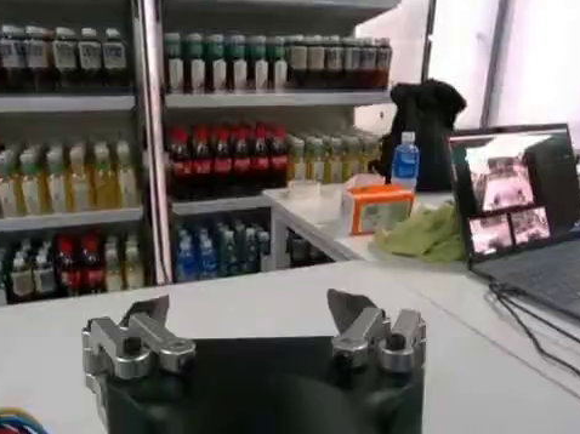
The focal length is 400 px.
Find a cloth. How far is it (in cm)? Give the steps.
Location: (424, 238)
Edge pixels: (412, 214), (423, 259)
Apparent size = √((423 - 412)² + (259 - 214)²) = 46 px
Actual size ≈ 9.3 cm
Distance = focal length · actual size / apparent size = 400 · 9.3 / 46 = 80.9 cm
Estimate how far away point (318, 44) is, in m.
1.416
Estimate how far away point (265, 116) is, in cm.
171.2
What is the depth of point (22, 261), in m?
1.298
